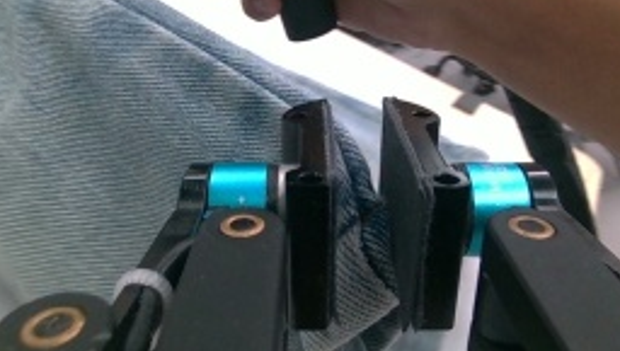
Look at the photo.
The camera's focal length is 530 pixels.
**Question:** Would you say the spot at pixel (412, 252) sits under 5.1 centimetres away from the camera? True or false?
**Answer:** false

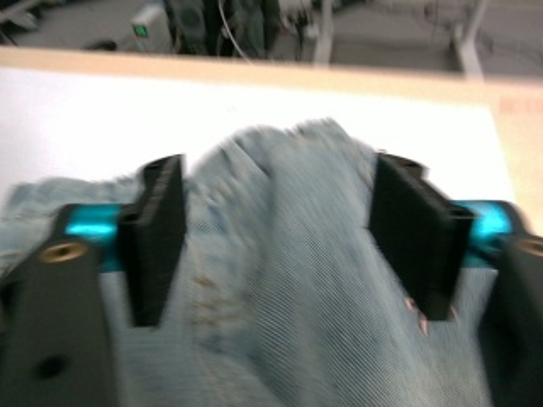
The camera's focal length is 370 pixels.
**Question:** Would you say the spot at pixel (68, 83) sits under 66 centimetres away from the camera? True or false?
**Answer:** true

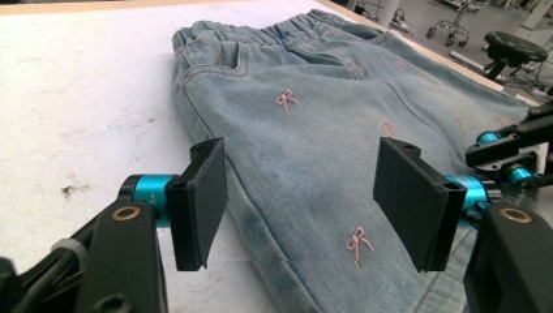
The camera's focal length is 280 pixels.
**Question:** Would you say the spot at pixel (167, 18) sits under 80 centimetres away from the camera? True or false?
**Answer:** true

